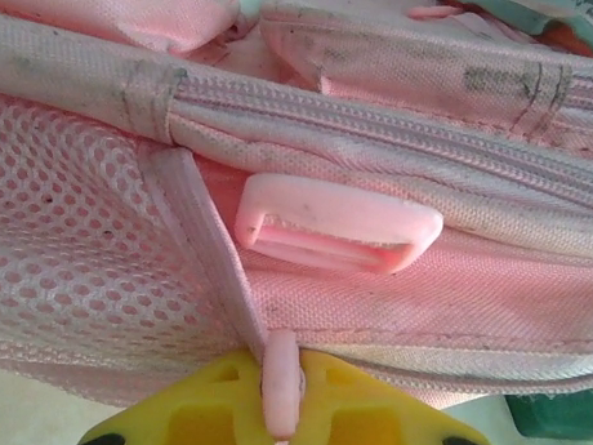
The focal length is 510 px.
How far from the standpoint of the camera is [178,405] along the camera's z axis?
0.239ft

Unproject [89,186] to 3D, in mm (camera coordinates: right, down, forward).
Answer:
(-38, -7, 92)

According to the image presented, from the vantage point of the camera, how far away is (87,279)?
0.089 m

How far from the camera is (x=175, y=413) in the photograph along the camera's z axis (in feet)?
0.235

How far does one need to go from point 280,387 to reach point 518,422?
359 millimetres

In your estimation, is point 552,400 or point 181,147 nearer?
point 181,147

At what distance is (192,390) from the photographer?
0.078m

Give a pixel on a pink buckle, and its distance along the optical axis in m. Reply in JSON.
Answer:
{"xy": [337, 222], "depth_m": 0.085}

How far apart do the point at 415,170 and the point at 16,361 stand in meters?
0.085

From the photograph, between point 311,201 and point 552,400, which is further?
point 552,400

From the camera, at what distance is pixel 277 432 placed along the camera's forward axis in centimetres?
6.6

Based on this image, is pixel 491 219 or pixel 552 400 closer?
pixel 491 219

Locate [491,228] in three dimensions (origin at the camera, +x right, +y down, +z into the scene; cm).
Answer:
(3.6, 0.1, 9.5)

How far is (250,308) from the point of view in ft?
0.283

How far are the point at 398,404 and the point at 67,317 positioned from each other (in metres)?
0.057

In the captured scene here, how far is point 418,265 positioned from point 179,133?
1.99 inches

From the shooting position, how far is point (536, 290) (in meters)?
0.101

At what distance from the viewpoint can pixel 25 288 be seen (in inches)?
3.40
